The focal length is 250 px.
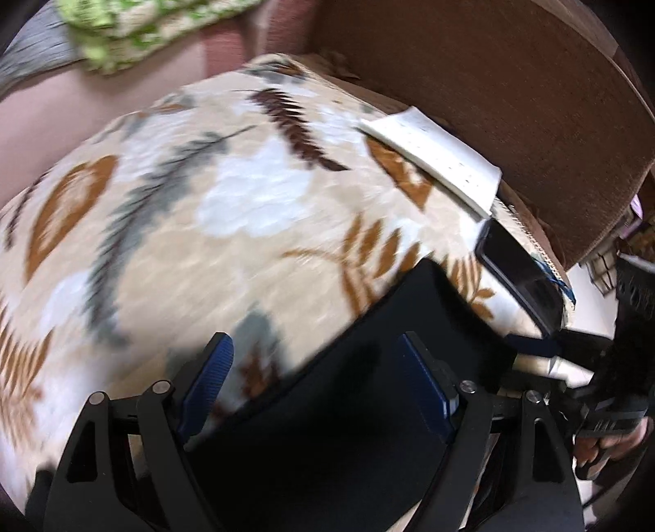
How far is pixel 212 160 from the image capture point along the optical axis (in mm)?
208

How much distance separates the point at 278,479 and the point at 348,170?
0.255m

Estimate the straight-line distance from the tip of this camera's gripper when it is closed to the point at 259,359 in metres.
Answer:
0.039

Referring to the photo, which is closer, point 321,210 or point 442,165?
point 321,210

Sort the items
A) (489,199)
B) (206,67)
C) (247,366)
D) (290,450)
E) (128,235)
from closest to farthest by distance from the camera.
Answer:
(290,450) → (247,366) → (128,235) → (489,199) → (206,67)

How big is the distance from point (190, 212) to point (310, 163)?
11.9cm

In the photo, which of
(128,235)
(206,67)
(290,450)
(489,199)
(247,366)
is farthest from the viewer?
(206,67)

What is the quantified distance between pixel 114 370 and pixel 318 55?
61.5 centimetres

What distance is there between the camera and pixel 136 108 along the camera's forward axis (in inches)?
10.60

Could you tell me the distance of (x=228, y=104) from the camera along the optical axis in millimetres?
269

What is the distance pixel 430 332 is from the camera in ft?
0.486

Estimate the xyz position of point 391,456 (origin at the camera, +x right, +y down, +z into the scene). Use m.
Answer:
(0.045, 0.111, 0.113)

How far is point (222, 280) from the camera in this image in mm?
158

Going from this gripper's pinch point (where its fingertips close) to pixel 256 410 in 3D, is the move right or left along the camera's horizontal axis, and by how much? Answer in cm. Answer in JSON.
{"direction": "left", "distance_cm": 3.2}

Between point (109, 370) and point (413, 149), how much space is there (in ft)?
1.226

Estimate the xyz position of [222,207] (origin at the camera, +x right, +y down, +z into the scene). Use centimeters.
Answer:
(-7.1, -4.6, 18.3)

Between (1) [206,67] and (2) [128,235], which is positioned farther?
(1) [206,67]

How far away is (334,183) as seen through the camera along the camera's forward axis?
0.219m

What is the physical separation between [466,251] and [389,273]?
0.332ft

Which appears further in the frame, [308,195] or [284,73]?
[284,73]

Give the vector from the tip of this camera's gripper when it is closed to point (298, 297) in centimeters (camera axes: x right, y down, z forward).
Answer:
(-1.0, -1.6, 3.1)

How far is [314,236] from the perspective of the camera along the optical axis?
185 millimetres

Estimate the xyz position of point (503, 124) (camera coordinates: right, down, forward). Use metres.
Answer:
(0.307, -0.233, 0.274)

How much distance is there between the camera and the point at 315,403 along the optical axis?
0.409 ft

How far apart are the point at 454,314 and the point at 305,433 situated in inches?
4.87

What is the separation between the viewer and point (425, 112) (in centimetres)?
35.8

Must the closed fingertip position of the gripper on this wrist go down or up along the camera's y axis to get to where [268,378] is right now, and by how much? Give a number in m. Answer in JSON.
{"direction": "down", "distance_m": 0.030}
